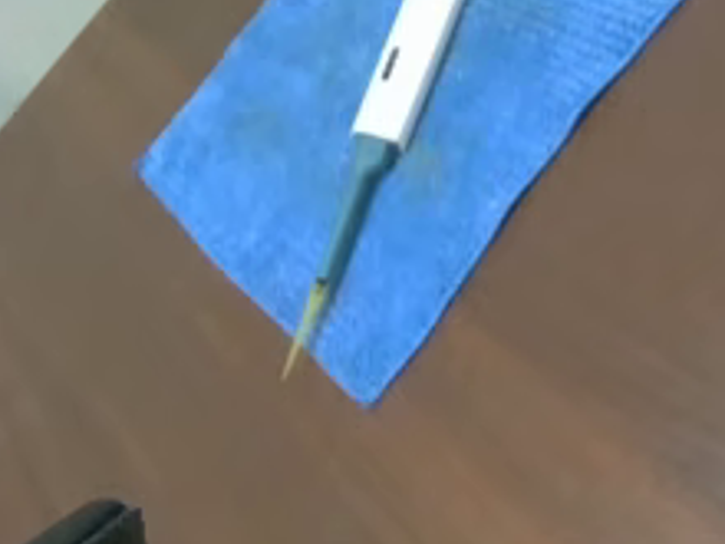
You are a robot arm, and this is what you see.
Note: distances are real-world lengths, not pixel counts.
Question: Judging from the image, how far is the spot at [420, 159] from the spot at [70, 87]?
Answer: around 386 mm

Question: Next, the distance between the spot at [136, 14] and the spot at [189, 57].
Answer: around 102 mm

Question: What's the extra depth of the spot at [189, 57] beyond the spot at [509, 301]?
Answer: around 270 mm

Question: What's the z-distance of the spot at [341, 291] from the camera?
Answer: around 569 mm

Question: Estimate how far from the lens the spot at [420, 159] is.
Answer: around 575 mm

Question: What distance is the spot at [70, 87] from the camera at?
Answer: around 858 mm

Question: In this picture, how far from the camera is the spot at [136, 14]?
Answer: around 845 mm

